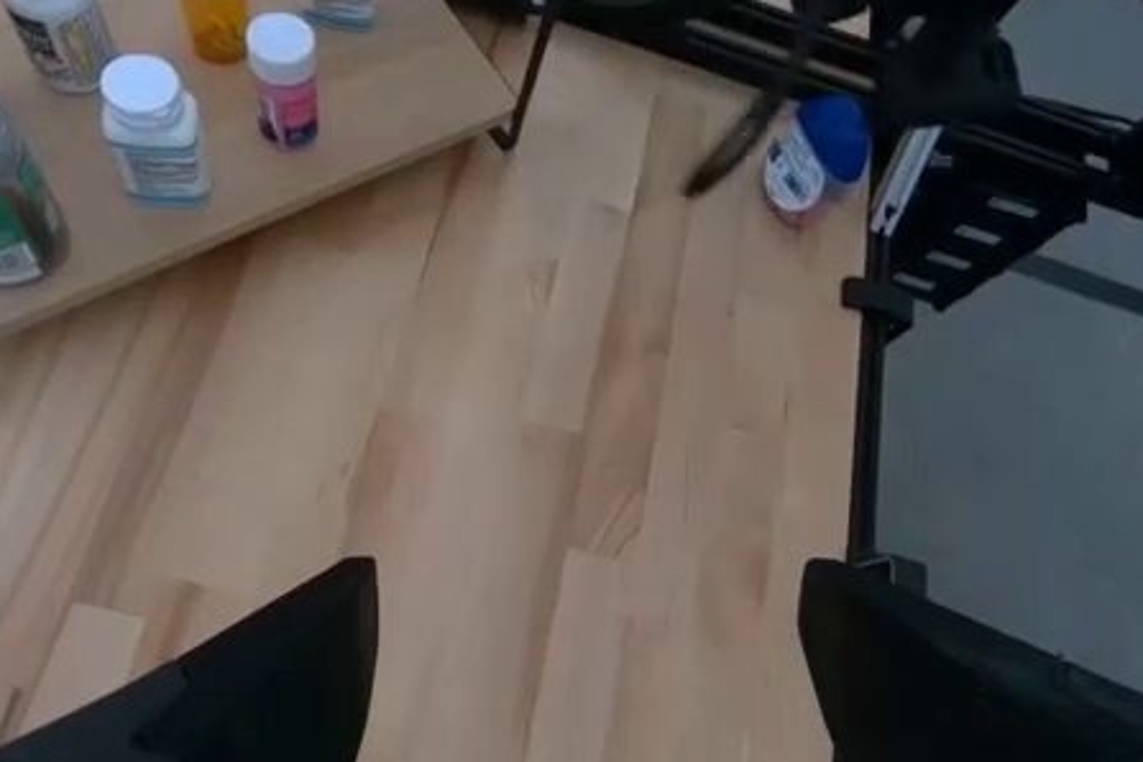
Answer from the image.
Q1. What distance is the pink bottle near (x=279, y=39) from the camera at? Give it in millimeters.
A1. 471 mm.

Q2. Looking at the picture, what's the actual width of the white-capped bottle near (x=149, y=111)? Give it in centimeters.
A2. 4.9 cm.

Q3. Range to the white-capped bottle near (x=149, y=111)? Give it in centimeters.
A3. 43.5 cm.

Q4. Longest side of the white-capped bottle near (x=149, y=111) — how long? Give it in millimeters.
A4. 85 mm.

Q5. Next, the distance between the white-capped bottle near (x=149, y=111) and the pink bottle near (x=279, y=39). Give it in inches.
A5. 3.5 in.

